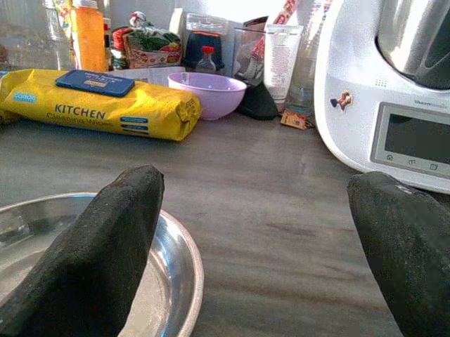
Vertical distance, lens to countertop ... 0.166 m
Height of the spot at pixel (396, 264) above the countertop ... 0.116 m
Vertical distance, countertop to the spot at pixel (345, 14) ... 0.191 m
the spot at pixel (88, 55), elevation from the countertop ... 0.075 m
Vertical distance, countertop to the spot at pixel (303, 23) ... 0.173 m
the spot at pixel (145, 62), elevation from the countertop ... 0.070 m
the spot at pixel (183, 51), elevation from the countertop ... 0.088 m
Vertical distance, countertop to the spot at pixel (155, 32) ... 0.121 m
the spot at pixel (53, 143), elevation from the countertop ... 0.000 m
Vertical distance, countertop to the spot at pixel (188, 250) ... 0.029 m
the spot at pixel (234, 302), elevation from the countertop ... 0.000 m
